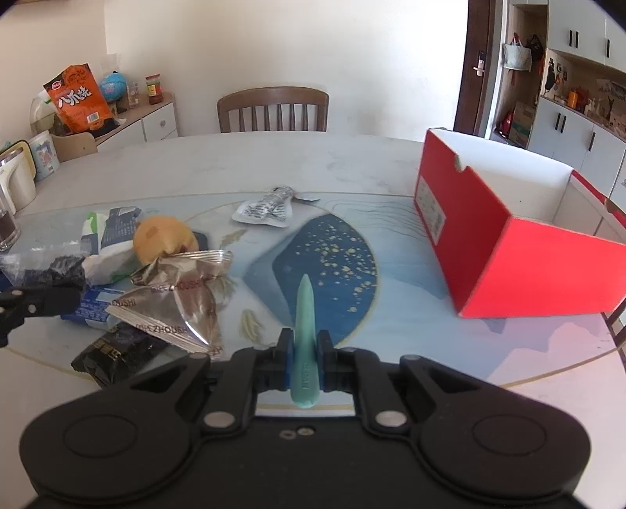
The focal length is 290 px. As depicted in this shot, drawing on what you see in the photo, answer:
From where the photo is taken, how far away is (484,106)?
226.7 cm

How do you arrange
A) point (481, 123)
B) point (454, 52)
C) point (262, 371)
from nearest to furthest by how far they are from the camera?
1. point (262, 371)
2. point (454, 52)
3. point (481, 123)

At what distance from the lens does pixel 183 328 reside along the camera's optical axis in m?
0.202

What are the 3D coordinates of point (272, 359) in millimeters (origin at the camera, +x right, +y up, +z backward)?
(-12, -33, -101)

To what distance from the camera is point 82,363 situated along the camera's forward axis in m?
0.157

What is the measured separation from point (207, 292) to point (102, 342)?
0.095 meters

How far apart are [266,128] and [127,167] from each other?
76.4 centimetres

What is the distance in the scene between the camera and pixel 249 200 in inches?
13.98

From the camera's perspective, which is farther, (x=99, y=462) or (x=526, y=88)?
(x=526, y=88)

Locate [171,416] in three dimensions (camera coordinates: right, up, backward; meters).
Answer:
(-0.030, -0.033, -0.053)

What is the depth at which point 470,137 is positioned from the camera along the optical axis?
1.014 feet

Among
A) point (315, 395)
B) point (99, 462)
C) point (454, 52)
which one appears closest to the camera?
point (99, 462)

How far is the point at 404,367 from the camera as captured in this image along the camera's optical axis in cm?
8.7

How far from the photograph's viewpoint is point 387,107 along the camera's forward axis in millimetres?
1111

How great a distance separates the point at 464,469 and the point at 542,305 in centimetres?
27.3

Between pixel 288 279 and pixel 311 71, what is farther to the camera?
pixel 311 71

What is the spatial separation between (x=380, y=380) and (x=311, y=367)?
54 millimetres

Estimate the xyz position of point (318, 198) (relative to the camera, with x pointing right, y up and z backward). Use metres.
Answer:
(0.016, 0.092, -0.382)

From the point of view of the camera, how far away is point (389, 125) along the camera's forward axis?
1.167 metres

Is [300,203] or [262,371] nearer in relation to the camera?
[262,371]

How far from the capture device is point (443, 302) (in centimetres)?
25.0

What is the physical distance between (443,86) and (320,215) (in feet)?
3.787

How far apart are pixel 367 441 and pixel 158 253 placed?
22.3 cm
